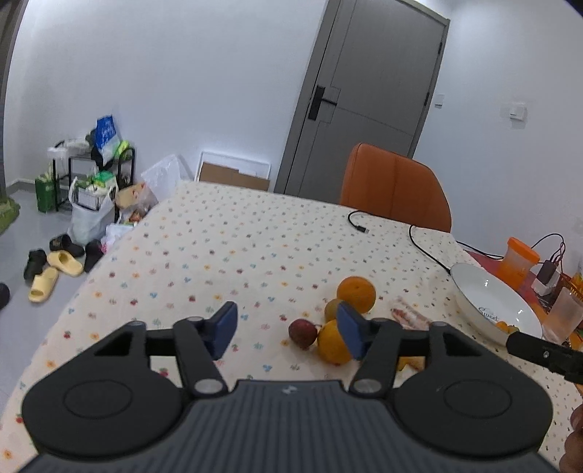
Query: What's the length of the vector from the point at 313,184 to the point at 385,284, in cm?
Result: around 148.1 cm
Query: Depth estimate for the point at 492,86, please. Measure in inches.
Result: around 37.1 in
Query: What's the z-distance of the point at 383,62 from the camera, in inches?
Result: around 55.0 in
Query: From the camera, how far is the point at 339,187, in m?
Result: around 1.793 m
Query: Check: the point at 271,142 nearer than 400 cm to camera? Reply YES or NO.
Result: YES
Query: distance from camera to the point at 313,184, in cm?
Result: around 176.7 cm
